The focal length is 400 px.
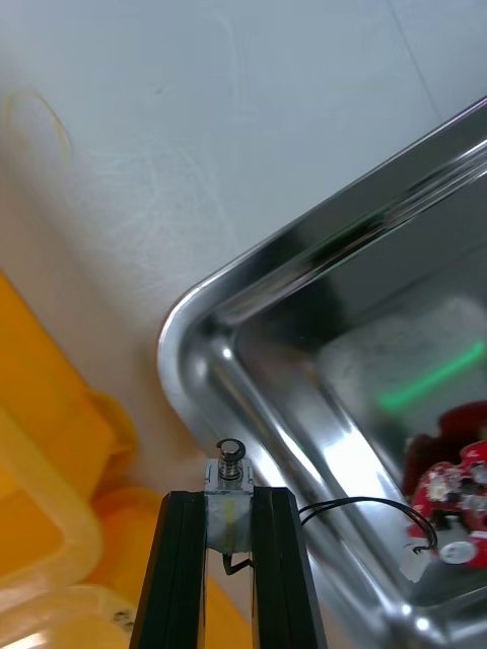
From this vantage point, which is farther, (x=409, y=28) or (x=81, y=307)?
(x=81, y=307)

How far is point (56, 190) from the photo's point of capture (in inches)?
6.94

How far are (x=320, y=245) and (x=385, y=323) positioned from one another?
59 millimetres

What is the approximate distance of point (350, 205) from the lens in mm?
139

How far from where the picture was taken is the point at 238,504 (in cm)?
9.9

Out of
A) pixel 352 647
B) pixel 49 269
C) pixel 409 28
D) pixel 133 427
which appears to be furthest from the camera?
pixel 352 647

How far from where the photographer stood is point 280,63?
0.511 ft

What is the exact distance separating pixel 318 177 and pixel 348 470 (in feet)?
0.47

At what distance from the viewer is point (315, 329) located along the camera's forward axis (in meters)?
0.18

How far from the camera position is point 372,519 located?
0.21 meters

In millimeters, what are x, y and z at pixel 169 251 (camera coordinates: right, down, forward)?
(-29, -28, 181)

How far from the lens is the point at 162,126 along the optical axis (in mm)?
166

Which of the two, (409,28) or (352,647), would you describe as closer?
(409,28)

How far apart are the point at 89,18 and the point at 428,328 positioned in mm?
193

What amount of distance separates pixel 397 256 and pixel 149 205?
11.0cm

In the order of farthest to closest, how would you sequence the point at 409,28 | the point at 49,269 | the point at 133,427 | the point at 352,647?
1. the point at 352,647
2. the point at 133,427
3. the point at 49,269
4. the point at 409,28

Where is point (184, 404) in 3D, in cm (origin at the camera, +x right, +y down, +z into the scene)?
(-2.1, 3.7, 16.7)

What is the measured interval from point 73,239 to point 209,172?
0.07 metres

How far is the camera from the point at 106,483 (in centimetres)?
21.5

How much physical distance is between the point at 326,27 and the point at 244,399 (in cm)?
16.0

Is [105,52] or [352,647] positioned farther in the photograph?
[352,647]

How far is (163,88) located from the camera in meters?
0.16

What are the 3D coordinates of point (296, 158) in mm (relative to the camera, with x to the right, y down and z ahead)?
(26, -65, 165)
